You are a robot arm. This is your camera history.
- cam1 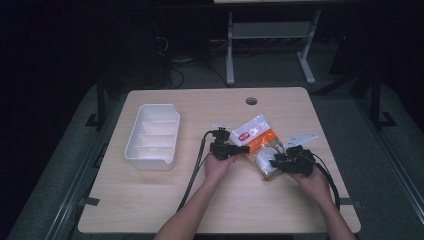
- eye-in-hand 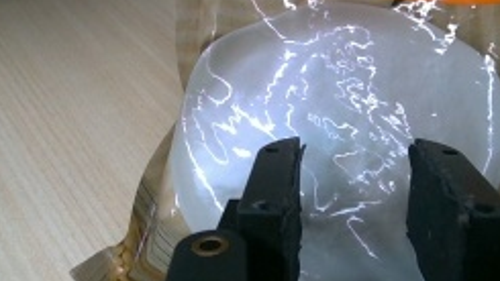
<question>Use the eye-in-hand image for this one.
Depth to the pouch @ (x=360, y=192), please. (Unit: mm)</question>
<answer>~94 millimeters</answer>
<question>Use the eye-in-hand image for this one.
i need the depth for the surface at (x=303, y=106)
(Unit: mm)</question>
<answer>~104 millimeters</answer>
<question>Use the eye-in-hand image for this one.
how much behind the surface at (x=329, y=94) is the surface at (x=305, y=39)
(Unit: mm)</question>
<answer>~24 millimeters</answer>
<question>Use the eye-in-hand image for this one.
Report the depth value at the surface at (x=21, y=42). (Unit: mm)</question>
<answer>~188 millimeters</answer>
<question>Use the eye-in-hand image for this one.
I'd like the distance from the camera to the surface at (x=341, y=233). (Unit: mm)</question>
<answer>~92 millimeters</answer>
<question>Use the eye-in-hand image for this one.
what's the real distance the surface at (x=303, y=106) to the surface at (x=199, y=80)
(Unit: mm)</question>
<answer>~30 millimeters</answer>
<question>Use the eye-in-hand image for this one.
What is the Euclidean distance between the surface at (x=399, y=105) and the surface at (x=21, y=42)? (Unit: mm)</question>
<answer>~153 millimeters</answer>
